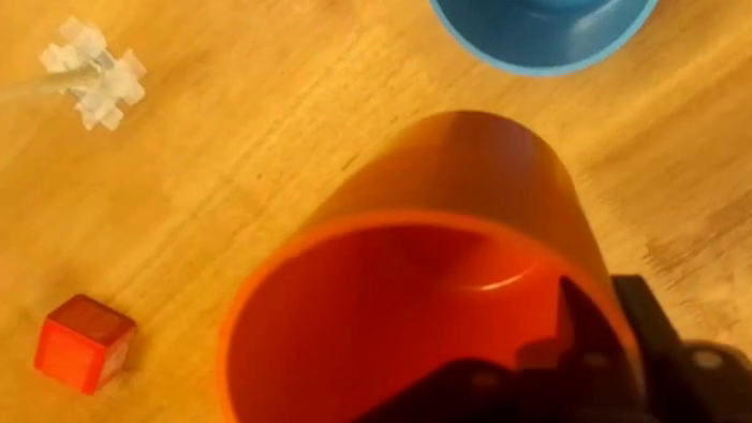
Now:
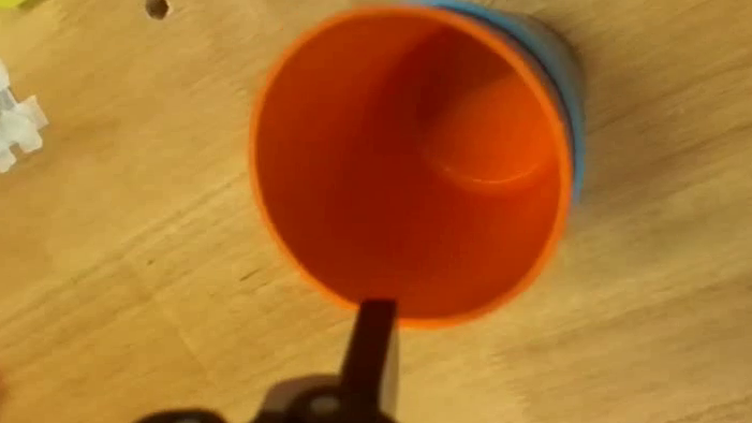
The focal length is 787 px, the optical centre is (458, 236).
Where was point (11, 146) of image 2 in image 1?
[116, 103]
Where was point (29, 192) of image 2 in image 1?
[140, 141]
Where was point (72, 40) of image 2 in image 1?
out of view
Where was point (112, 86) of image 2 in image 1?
[197, 20]
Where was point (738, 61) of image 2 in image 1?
out of view
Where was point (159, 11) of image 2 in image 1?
out of view
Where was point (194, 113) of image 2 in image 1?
[274, 24]
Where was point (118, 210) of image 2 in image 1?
[222, 135]
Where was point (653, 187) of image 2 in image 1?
out of view
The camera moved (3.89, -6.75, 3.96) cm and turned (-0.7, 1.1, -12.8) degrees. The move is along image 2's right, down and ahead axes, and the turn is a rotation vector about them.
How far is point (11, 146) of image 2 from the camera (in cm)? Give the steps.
Match in image 1: (116, 103)
Lens distortion: small
Without the rotation = (116, 103) rotated by (0.7, -1.1, 12.8) degrees = (137, 17)
Shift in y = 17 - 146 = -129 px
Pixels from centre = 17 - 236 = -219 px
Depth = (focal length * move down - pixels from centre * move ahead) / shift = (787 * (-6.75) - (-219) * 3.96) / (-129) = (-5312.25 - (-867.24)) / (-129) = -4445.01 / (-129) = 34.5 cm
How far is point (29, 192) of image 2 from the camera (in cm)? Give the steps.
Match in image 1: (140, 141)
Lens distortion: small
Without the rotation = (140, 141) rotated by (0.7, -1.1, 12.8) degrees = (152, 60)
Shift in y = 60 - 192 = -132 px
Pixels from centre = 60 - 236 = -176 px
Depth = (focal length * move down - pixels from centre * move ahead) / shift = (787 * (-6.75) - (-176) * 3.96) / (-132) = (-5312.25 - (-696.96)) / (-132) = -4615.29 / (-132) = 35.0 cm
